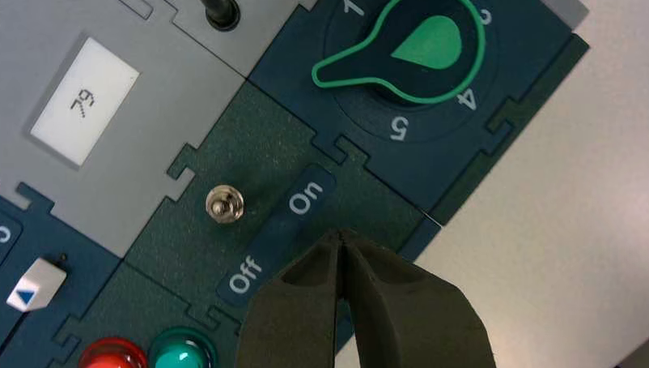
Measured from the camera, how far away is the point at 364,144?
0.15 m

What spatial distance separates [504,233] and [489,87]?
0.484 feet

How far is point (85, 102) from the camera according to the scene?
14.6cm

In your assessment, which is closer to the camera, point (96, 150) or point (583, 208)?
point (96, 150)

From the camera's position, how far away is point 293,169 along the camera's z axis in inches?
6.13

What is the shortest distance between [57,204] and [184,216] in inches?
2.21

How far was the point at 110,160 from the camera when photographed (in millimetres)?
151

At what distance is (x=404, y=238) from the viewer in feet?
0.54

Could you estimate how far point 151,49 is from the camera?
0.472ft

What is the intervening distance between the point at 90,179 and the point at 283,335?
0.13 meters

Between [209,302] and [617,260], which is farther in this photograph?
[617,260]

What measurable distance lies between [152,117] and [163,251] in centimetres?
6.1

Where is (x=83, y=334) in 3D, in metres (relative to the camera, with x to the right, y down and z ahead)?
(-0.115, 0.072, 0.164)

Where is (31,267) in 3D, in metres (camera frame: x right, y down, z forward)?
(-0.127, 0.036, 0.148)

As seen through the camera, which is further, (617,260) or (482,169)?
(617,260)

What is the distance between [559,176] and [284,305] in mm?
254

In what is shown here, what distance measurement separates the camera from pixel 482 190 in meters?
0.25

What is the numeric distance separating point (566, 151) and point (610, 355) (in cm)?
17.6

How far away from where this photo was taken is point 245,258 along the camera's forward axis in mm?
162

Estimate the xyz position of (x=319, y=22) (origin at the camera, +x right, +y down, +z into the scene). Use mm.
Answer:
(-2, -67, 145)

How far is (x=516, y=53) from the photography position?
0.15m
